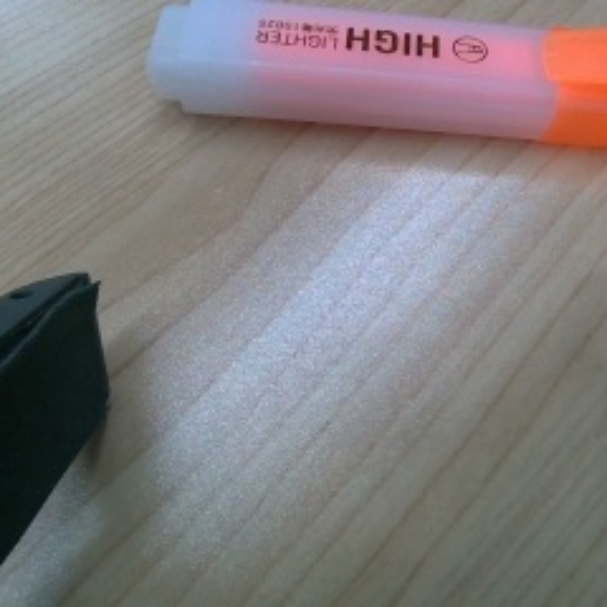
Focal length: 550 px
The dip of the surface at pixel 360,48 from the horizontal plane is 5 deg.
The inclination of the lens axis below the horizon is 67 deg.
